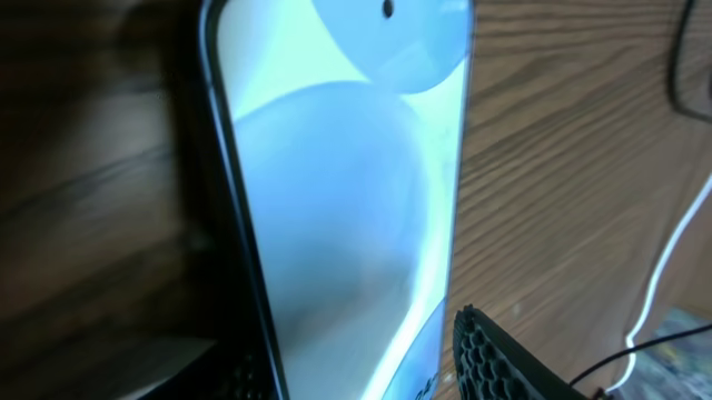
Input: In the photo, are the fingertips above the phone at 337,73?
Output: No.
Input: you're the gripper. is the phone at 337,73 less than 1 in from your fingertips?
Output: No.
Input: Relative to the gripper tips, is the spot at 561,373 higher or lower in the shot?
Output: Lower.
